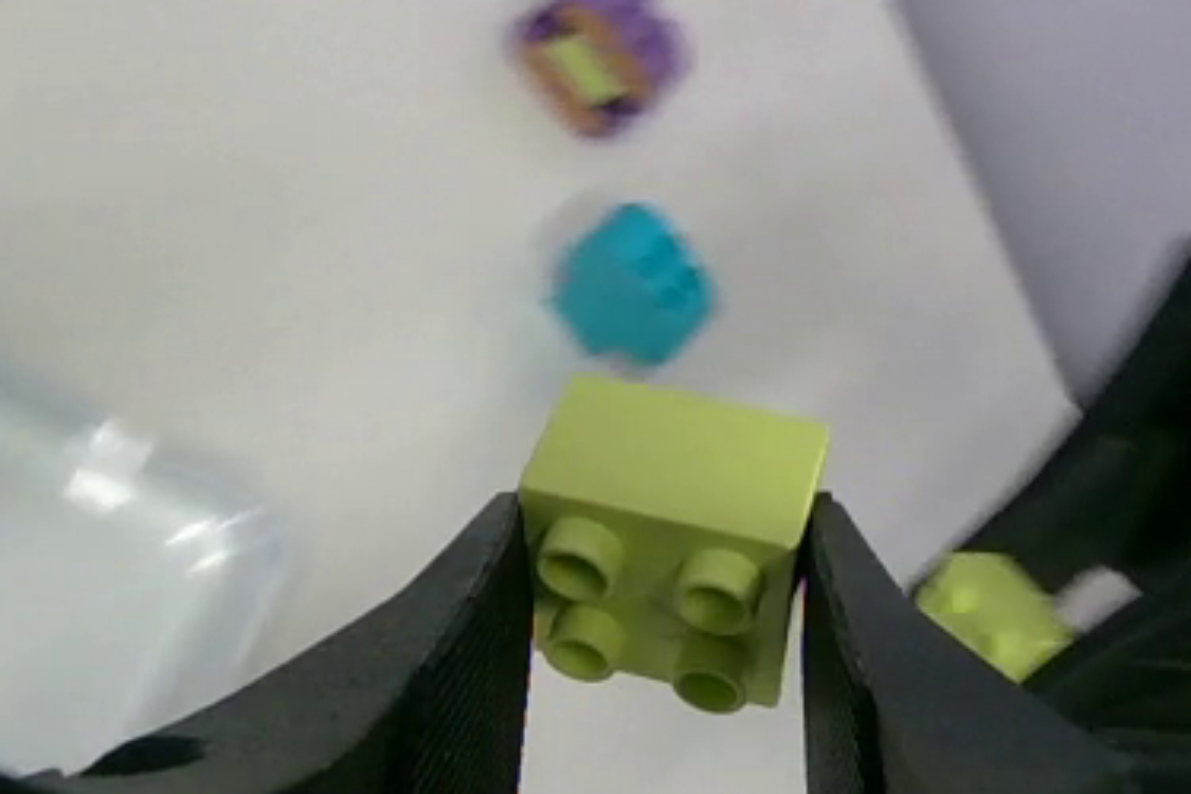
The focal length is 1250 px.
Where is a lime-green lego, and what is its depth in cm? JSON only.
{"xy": [665, 500], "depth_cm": 13.3}
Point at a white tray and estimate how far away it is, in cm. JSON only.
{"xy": [65, 582], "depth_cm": 37.1}
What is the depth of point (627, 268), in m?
0.508
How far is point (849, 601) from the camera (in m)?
0.110
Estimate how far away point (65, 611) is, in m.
0.370
